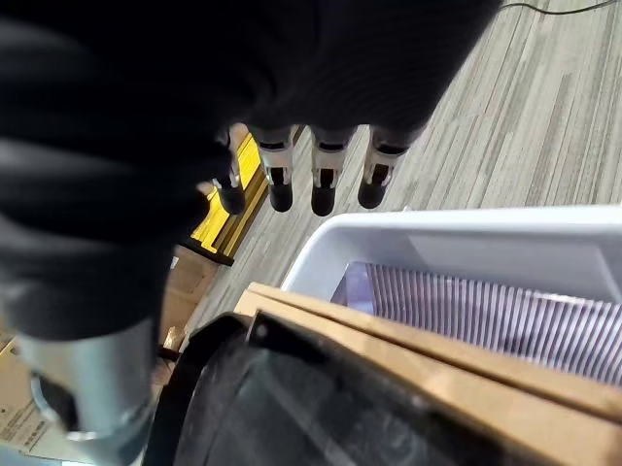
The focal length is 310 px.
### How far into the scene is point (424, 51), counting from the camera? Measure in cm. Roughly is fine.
That's 7 centimetres.

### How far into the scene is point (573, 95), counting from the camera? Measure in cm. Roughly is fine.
That's 73 centimetres.

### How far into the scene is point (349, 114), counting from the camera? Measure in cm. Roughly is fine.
That's 9 centimetres.

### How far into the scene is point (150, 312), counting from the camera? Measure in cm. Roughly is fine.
That's 8 centimetres.

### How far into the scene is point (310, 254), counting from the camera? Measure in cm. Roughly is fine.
That's 37 centimetres.

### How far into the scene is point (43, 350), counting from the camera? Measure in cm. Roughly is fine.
That's 7 centimetres.

